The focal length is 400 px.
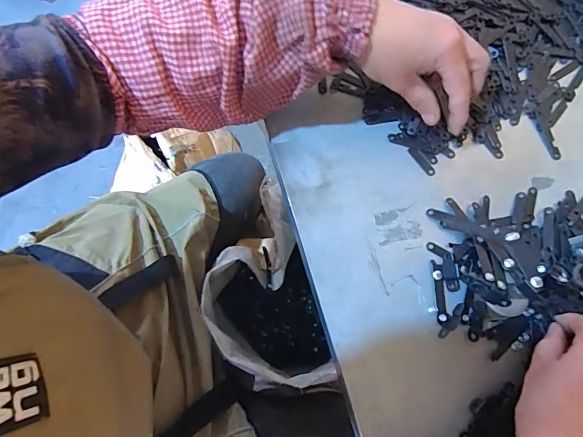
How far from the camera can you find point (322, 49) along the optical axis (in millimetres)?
299

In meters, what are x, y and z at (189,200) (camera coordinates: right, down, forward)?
(-0.157, -0.027, 0.618)

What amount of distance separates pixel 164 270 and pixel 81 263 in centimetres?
10.2

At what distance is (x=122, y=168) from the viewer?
1.208 metres

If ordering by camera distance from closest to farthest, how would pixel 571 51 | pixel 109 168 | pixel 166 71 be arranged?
1. pixel 166 71
2. pixel 571 51
3. pixel 109 168

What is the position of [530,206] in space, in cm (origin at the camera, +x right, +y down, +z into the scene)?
(22.5, -1.2, 37.8)

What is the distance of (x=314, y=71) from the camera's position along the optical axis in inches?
12.35

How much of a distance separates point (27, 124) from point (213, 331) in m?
0.342

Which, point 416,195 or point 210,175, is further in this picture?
point 210,175

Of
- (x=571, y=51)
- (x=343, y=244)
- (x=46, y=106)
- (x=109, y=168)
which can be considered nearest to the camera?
(x=46, y=106)

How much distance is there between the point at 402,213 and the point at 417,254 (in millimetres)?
40

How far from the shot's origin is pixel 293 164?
381 millimetres

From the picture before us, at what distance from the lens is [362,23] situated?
0.295m

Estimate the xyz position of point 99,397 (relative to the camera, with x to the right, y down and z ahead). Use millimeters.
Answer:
(-135, 126, 283)

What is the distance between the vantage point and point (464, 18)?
16.29 inches

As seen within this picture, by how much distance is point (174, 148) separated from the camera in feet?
3.317

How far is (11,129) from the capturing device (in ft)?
0.816

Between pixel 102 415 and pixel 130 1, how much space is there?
0.301m

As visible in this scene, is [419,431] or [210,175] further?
[210,175]

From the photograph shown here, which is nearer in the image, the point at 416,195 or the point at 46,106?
the point at 46,106

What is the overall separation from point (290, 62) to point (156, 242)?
348 mm

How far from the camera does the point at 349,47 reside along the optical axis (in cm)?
30.9

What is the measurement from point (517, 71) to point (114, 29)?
0.383 metres
